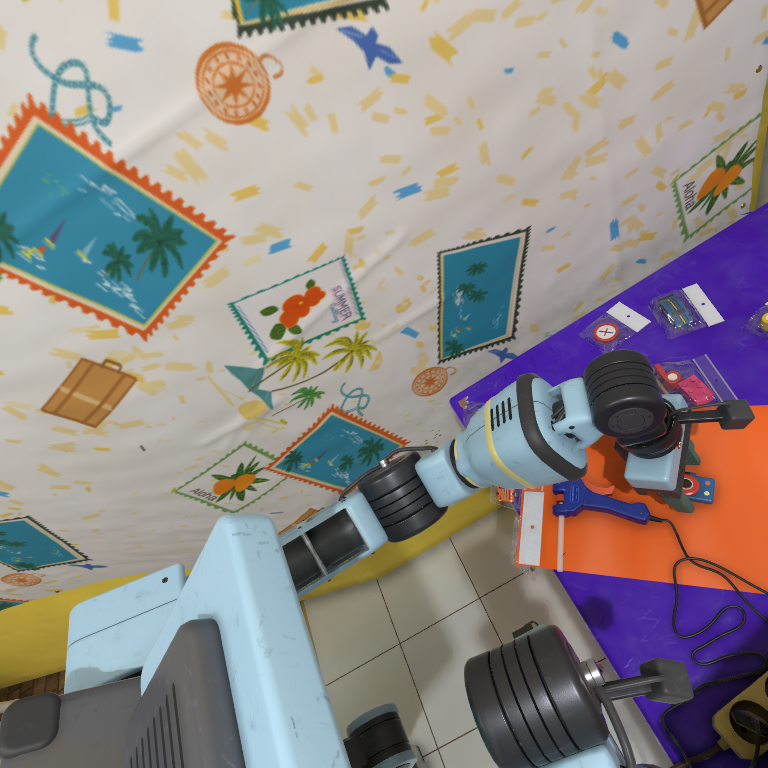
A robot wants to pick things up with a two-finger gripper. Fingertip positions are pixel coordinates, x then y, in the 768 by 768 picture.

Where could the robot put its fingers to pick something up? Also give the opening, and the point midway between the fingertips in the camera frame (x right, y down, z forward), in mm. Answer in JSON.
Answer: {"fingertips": [[586, 337], [626, 330]], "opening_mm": 60, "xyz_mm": [363, -81, 837]}

